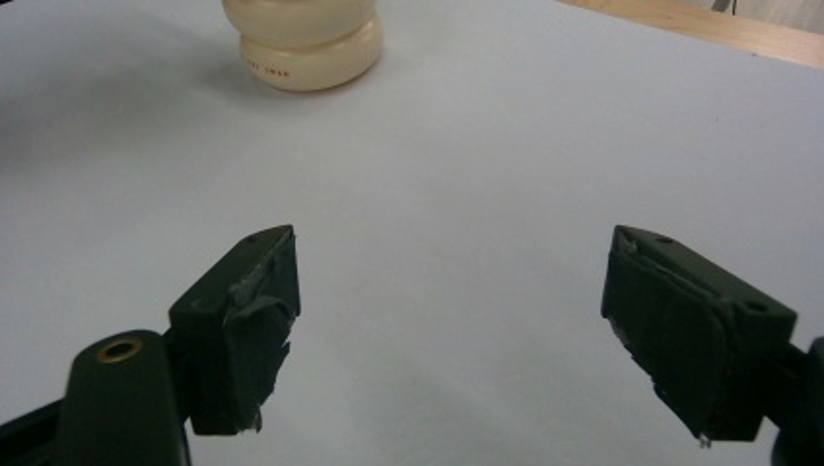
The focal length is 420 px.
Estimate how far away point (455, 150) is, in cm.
24.9
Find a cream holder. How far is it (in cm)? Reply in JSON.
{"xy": [309, 39], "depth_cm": 25.8}
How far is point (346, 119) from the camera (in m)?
0.27
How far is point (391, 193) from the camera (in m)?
0.23
